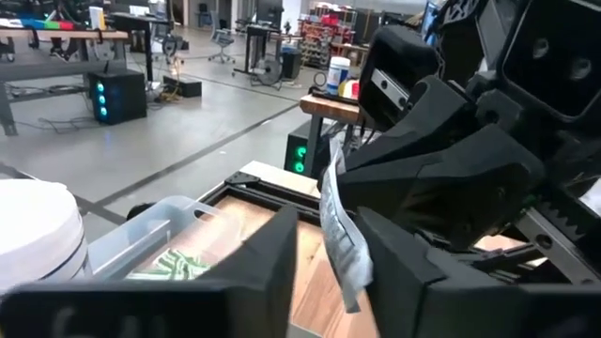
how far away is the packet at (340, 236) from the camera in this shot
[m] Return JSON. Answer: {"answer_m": 0.10}
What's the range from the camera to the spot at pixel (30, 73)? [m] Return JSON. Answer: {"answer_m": 2.42}
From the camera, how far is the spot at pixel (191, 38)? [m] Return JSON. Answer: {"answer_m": 5.45}
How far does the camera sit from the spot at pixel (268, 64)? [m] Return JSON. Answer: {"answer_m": 5.18}
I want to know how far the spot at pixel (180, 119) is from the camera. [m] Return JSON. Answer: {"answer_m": 3.44}
